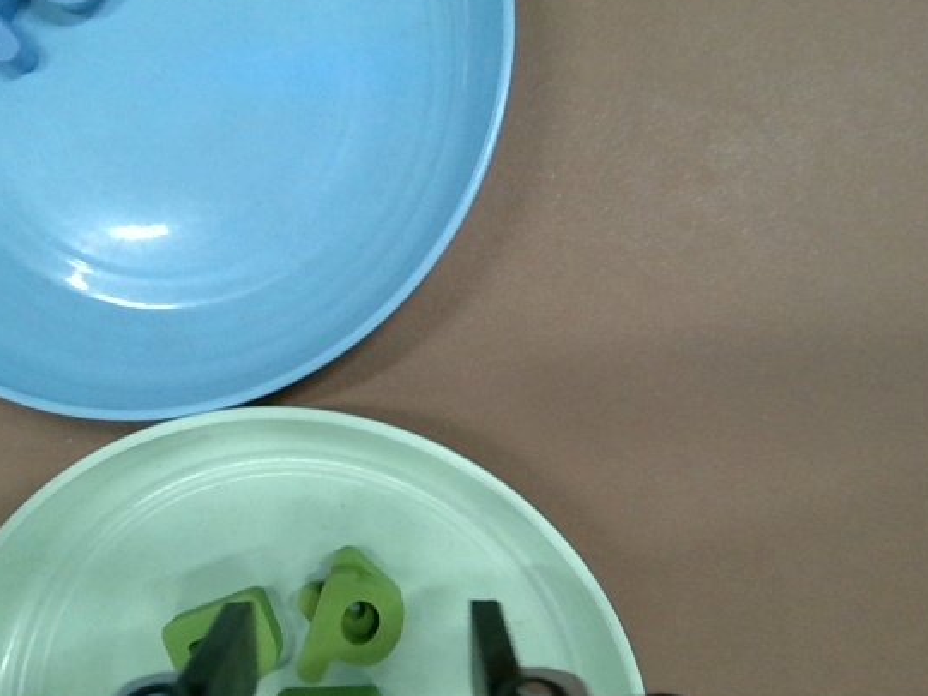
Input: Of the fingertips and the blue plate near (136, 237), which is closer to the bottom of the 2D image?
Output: The fingertips are nearer the bottom of the 2D image than the blue plate near (136, 237).
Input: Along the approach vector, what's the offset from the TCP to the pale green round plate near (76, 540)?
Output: Looking down the gripper's axis, the fingertips are behind the pale green round plate near (76, 540) by 2.9 cm.
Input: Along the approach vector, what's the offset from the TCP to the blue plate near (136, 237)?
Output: Looking down the gripper's axis, the fingertips are behind the blue plate near (136, 237) by 4.6 cm.
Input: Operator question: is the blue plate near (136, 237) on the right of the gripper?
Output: No.
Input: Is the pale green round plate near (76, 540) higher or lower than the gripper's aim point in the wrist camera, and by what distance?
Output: To line the gripper up with the pale green round plate near (76, 540) in its own frame, it must move 1.3 cm up.
